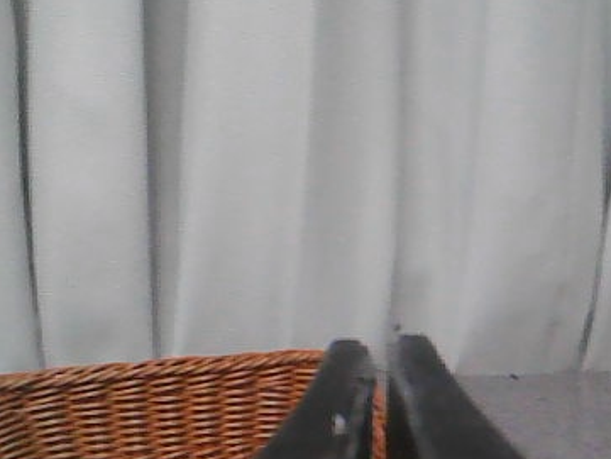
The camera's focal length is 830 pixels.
Query: Judging from the image, how far is the surface at (x=503, y=209) from the surface at (x=290, y=259)? A rough figure will do.
Result: About 17 centimetres.
Query: Find the distance between the surface at (x=151, y=193) and the camera. A rough figure will do.
Result: About 63 centimetres.
Query: In the actual world, the surface at (x=511, y=31) is how far from the surface at (x=237, y=309)? A rough figure will do.
Result: About 29 centimetres.
Query: I'd like to know the distance between the surface at (x=569, y=193) and the surface at (x=151, y=193). A rough figure will do.
Result: About 32 centimetres.
